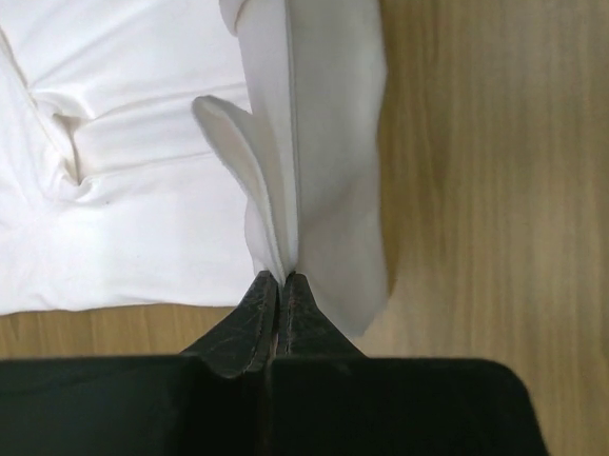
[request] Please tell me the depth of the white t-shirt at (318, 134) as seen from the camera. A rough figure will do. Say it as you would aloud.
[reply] twenty centimetres
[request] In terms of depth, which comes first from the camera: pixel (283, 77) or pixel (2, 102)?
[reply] pixel (283, 77)
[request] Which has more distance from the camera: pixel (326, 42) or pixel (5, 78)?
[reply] pixel (5, 78)
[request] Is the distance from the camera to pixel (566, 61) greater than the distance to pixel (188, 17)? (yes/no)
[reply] no
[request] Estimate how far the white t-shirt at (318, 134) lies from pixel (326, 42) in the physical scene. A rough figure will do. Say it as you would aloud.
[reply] five centimetres
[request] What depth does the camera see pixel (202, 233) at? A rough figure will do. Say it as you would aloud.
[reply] twenty-nine centimetres
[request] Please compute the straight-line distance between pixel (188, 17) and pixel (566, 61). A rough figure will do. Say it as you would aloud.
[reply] twenty-three centimetres
